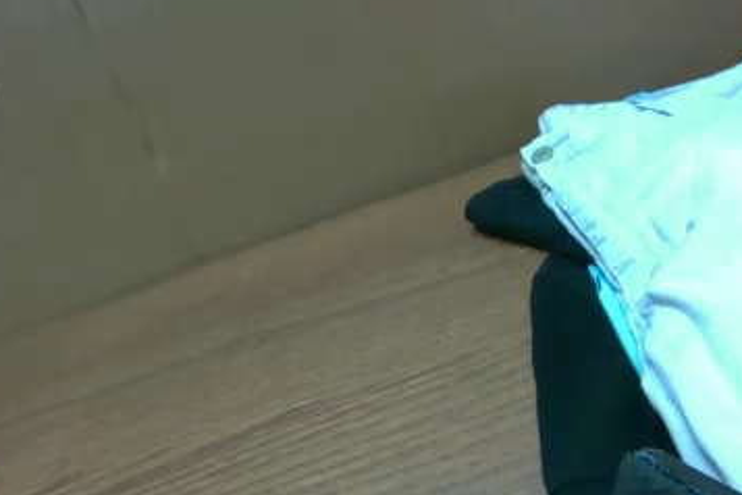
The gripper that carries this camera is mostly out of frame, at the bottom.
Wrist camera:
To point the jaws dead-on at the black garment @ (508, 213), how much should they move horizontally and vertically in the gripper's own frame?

Right: 15.0 centimetres, then down: 11.5 centimetres

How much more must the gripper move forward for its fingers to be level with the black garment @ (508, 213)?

Roughly 38.3 centimetres

